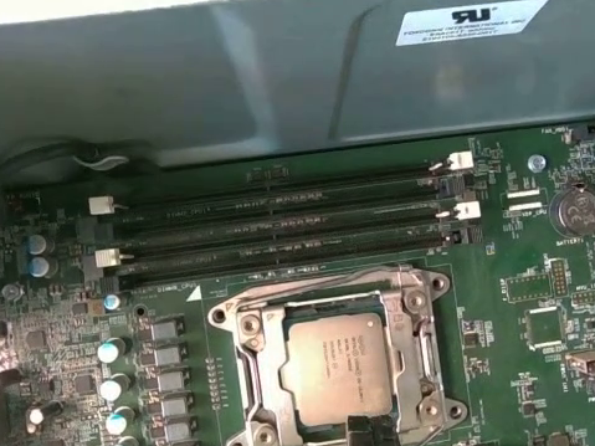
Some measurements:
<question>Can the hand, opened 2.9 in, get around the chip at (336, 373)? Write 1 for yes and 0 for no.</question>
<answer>1</answer>
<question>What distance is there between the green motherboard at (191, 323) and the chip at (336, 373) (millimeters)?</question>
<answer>~63 mm</answer>
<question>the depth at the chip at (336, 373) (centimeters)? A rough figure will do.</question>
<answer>~20 cm</answer>
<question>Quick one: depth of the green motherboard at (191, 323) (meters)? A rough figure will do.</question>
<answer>~0.20 m</answer>
